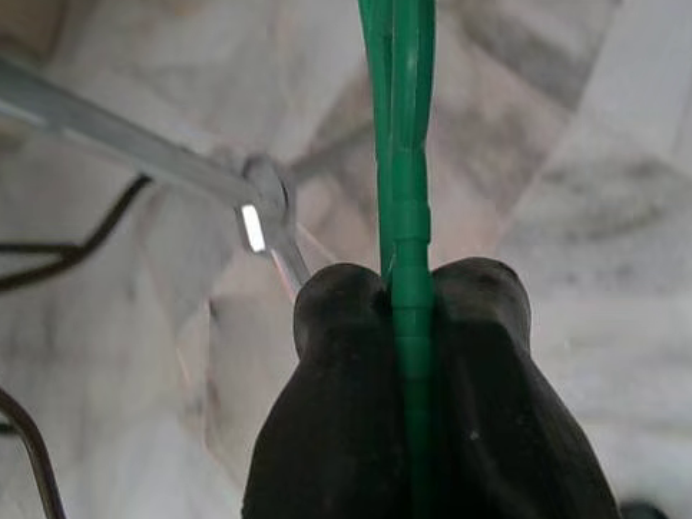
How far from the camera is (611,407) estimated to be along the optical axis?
0.603m

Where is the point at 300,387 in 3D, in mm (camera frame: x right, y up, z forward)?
(-5, -15, 66)

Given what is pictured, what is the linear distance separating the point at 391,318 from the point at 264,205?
0.382 m

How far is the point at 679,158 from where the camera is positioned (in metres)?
0.645

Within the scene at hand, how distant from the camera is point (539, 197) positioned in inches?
27.17

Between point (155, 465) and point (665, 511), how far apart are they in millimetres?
629

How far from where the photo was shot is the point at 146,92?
37.47 inches

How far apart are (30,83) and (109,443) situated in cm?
66.5

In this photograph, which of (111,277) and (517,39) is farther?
(111,277)

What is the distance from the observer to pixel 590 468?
0.060 metres

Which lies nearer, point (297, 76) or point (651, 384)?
point (651, 384)

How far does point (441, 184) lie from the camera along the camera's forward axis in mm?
738

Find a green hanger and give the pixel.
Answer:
(394, 96)

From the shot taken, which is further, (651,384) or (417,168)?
(651,384)

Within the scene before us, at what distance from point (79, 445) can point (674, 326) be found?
80.9cm

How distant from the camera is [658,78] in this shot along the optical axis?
67.7 cm

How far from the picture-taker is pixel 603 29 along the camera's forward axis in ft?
2.352

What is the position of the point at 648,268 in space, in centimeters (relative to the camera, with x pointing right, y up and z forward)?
(33.4, -1.1, 62.7)
